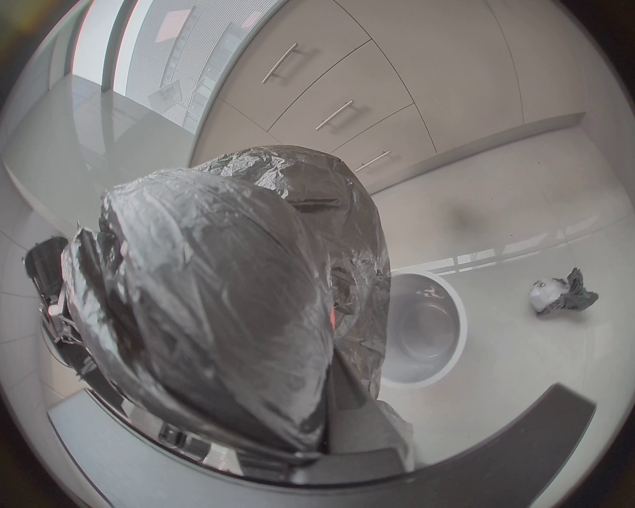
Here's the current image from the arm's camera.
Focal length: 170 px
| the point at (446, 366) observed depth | 0.204 meters. |
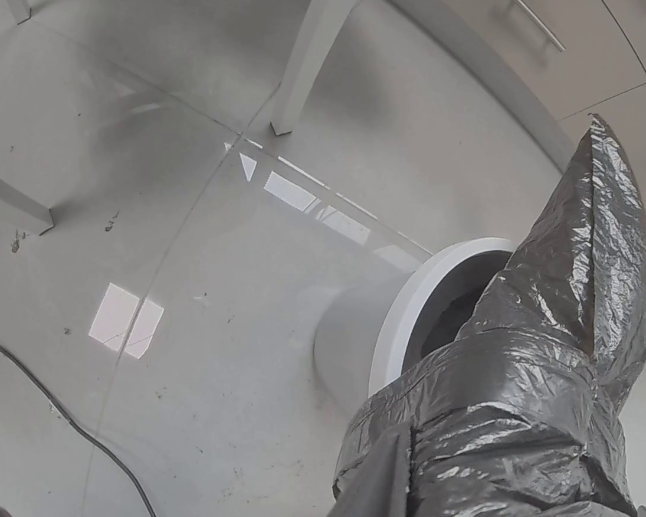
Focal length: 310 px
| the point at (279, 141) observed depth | 0.430 meters. |
